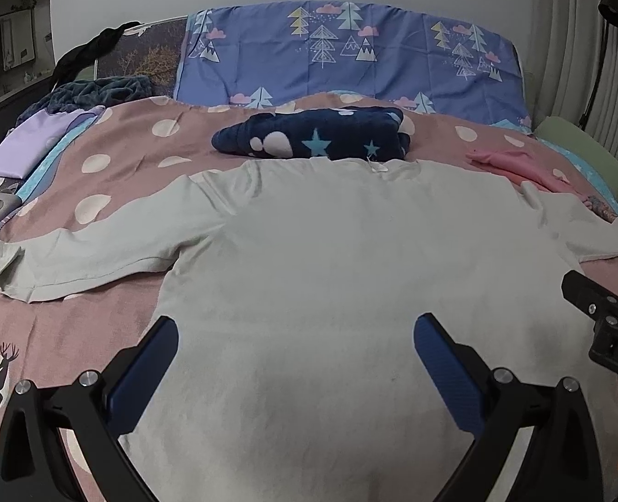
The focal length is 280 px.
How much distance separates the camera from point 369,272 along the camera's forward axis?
252 millimetres

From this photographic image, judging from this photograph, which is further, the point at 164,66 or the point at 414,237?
the point at 164,66

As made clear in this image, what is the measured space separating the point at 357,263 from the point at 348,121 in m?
0.30

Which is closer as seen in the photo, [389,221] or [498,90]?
[389,221]

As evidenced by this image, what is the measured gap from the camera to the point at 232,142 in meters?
0.53

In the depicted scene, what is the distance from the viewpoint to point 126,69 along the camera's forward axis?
0.82 m

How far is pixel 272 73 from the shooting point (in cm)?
88.1

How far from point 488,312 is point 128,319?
31.8 centimetres

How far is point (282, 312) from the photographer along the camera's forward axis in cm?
21.8

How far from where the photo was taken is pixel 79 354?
0.579ft

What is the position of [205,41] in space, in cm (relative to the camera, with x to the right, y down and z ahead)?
(-39.9, -81.5, 82.3)

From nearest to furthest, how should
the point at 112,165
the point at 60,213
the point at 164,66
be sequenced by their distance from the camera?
the point at 60,213, the point at 112,165, the point at 164,66

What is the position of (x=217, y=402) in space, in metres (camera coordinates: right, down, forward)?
(-0.059, 0.102, 0.163)

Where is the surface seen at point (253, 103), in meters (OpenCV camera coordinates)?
(-0.191, -0.514, 0.884)

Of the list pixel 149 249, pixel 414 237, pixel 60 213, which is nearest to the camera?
pixel 149 249

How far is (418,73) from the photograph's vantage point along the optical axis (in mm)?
888

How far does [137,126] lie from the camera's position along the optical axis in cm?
54.3

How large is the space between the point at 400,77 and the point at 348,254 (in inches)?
37.89

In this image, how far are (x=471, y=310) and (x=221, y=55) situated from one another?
3.678ft

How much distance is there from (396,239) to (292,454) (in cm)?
22.3

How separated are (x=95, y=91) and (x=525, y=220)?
50.42 inches

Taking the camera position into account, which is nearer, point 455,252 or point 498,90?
point 455,252

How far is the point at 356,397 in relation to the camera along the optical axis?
0.563 feet
